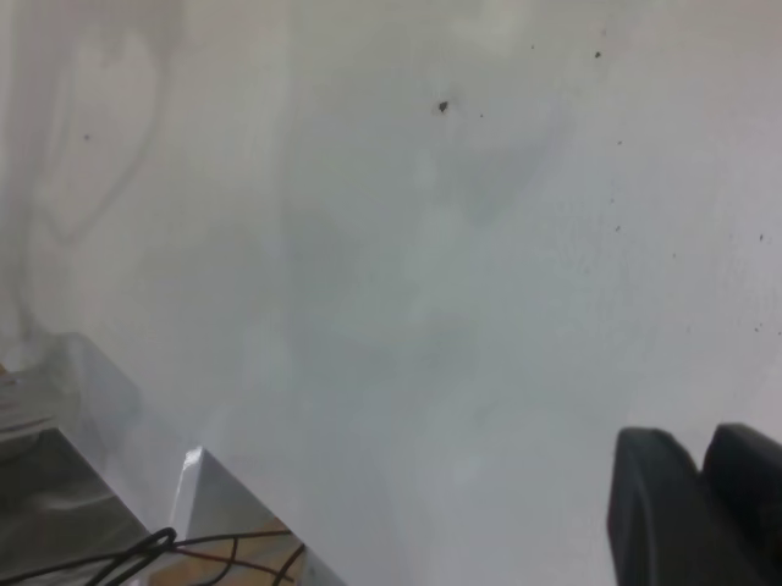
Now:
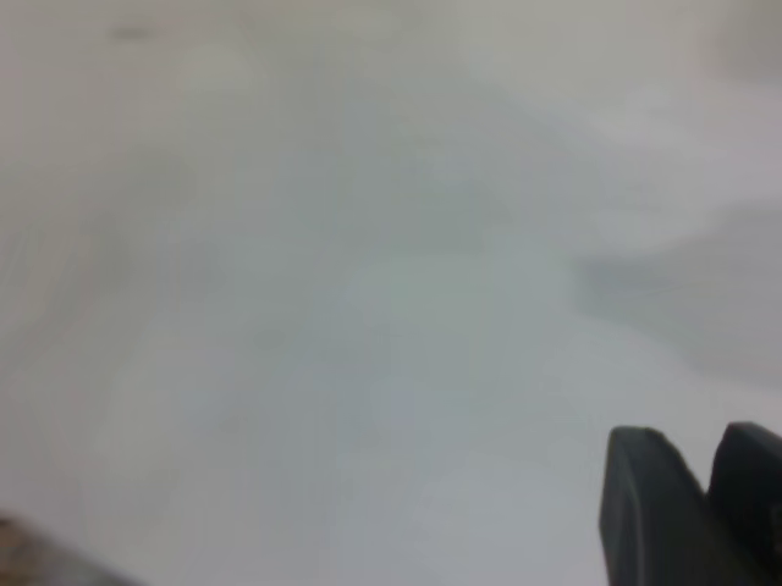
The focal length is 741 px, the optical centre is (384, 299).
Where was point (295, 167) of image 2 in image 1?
[609, 255]
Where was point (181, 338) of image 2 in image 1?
[465, 409]
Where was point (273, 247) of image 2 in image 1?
[572, 334]
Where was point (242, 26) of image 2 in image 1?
[574, 110]
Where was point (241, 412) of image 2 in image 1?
[514, 496]
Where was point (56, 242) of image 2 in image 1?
[367, 299]
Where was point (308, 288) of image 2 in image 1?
[605, 383]
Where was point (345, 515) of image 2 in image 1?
out of view
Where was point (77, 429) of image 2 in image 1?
[358, 475]
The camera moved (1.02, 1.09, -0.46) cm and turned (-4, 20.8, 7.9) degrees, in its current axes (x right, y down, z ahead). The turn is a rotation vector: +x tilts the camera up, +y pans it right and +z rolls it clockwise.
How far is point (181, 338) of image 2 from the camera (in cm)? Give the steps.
In image 1: (465, 409)
Lens distortion: small
Without the rotation = (465, 409) rotated by (4, -20.8, -7.9) degrees = (204, 365)
Disparity in y = 365 - 338 = 27 px
Pixels from centre = 365 - 299 = 66 px
Depth = (focal length * move down - pixels from centre * move ahead) / disparity = (741 * 1.09 - 66 * (-0.46)) / 27 = (807.69 - (-30.36)) / 27 = 838.05 / 27 = 31.0 cm
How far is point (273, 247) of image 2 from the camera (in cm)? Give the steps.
In image 1: (572, 334)
Lens distortion: small
Without the rotation = (572, 334) rotated by (4, -20.8, -7.9) degrees = (299, 275)
Disparity in y = 275 - 247 = 28 px
Pixels from centre = 275 - 299 = -24 px
Depth = (focal length * move down - pixels from centre * move ahead) / disparity = (741 * 1.09 - (-24) * (-0.46)) / 28 = (807.69 - 11.04) / 28 = 796.65 / 28 = 28.5 cm
